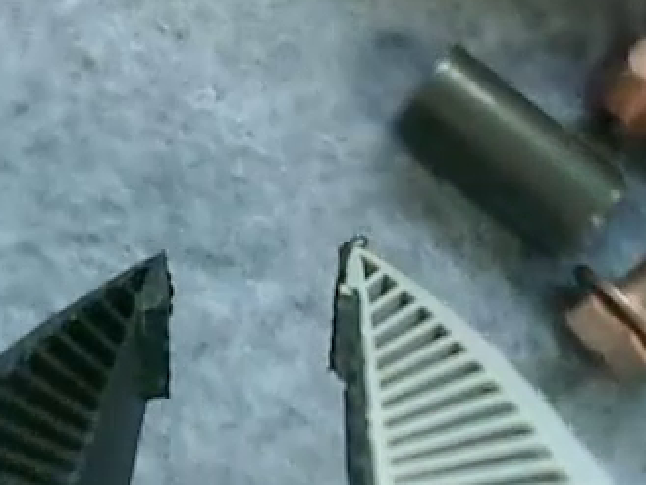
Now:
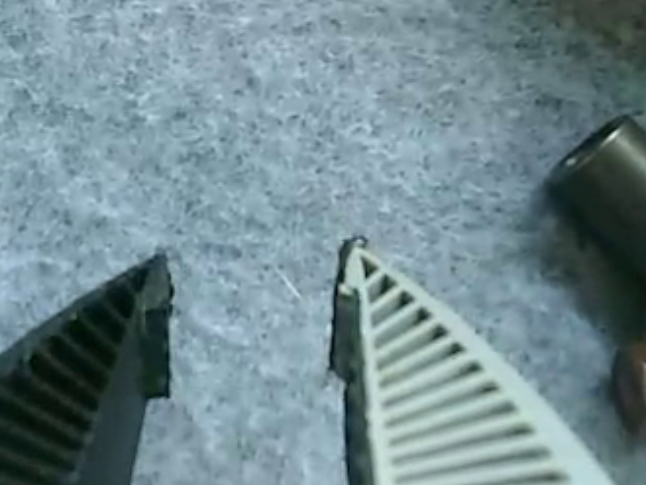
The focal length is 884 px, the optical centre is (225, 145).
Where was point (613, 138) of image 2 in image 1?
[443, 69]
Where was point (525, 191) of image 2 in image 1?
[372, 132]
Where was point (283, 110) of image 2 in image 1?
[124, 86]
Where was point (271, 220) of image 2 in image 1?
[127, 200]
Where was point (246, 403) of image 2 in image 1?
hidden
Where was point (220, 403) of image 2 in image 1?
hidden
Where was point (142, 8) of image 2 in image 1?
out of view
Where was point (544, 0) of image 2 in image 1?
out of view
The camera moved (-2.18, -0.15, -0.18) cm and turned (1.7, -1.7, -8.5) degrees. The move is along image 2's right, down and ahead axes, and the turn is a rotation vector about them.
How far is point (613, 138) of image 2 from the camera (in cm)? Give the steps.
Match in image 1: (443, 69)
Lens distortion: small
Corrected for the turn = (443, 69) rotated by (-1.7, 1.7, 8.5) degrees = (478, 130)
Disparity in x = 478 − 613 = -135 px
Pixels from centre = 478 − 225 = 253 px
Depth = (focal length × move right − pixels from centre × move ahead) ÷ disparity = (884 × (-2.18) − 253 × (-0.18)) ÷ (-135) = (-1927.12 − (-45.54)) ÷ (-135) = -1881.58 ÷ (-135) = 13.9 cm
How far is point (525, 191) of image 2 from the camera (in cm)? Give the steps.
Match in image 1: (372, 132)
Lens distortion: small
Corrected for the turn = (372, 132) rotated by (-1.7, 1.7, 8.5) degrees = (397, 182)
Disparity in x = 397 − 525 = -128 px
Pixels from centre = 397 − 225 = 172 px
Depth = (focal length × move right − pixels from centre × move ahead) ÷ disparity = (884 × (-2.18) − 172 × (-0.18)) ÷ (-128) = (-1927.12 − (-30.96)) ÷ (-128) = -1896.16 ÷ (-128) = 14.8 cm
